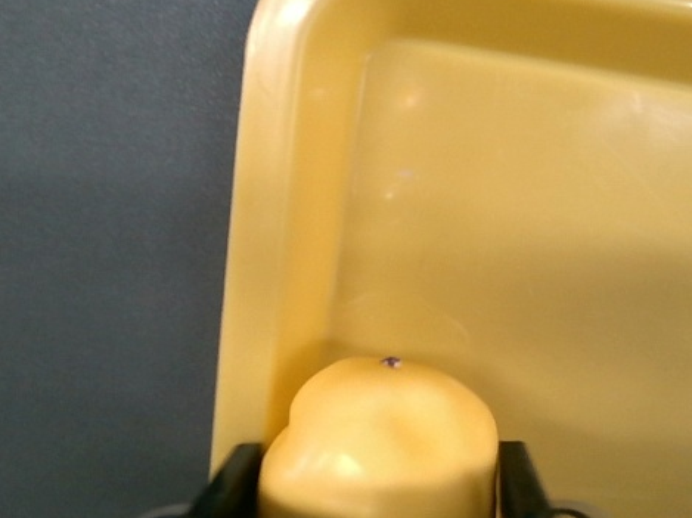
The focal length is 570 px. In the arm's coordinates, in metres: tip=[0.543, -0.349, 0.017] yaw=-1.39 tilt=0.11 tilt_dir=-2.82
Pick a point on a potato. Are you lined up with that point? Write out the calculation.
Potato: at (379, 471)
Going straight down, the gripper lands at: (381, 492)
Offset right in the picture ≈ 0.002 m
Offset up in the picture ≈ 0.025 m
Picture right, in the arm's axes = (cos(yaw), sin(yaw)) = (cos(-1.39), sin(-1.39)) = (0.180, -0.984)
Picture up, in the arm's axes = (-sin(yaw), cos(yaw)) = (0.984, 0.180)
Move = offset right * picture right + offset up * picture up = 0.002 * (0.180, -0.984) + 0.025 * (0.984, 0.180) = (0.025, 0.003) m
Target = tip + move = (0.543, -0.349) + (0.025, 0.003) = (0.568, -0.346) m
Distance to move = sqrt(0.025^2 + 0.003^2) = 0.025 m
Lined up (within 0.02 m)? 0.025 >= 0.02, so no
